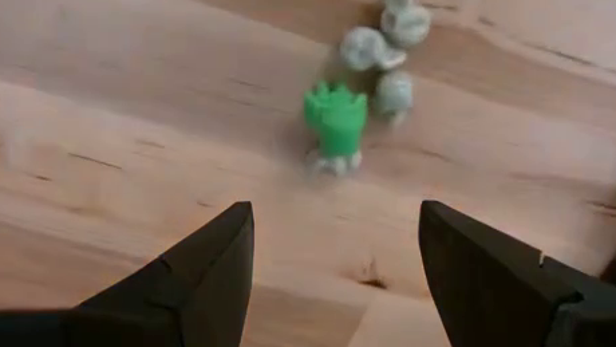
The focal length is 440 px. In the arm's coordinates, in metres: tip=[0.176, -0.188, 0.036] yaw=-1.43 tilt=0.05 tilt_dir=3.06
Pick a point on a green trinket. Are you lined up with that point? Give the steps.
Green trinket: pixel (334, 119)
Spot straight below the gripper: (335, 159)
Gap right in the picture ≈ -0.001 m
Gap up in the picture ≈ 0.019 m
Picture right, in the arm's axes = (cos(yaw), sin(yaw)) = (cos(-1.43), sin(-1.43)) = (0.140, -0.990)
Picture up, in the arm's axes = (-sin(yaw), cos(yaw)) = (0.990, 0.140)
Move = gap right × picture right + gap up × picture up = -0.001 × (0.140, -0.990) + 0.019 × (0.990, 0.140) = (0.019, 0.004) m
New position = tip + move = (0.176, -0.188) + (0.019, 0.004) = (0.195, -0.184) m
Distance to move = √(0.019² + 0.004²) = 0.019 m
Lined up (within 0.02 m)? 0.019 < 0.02, so yes
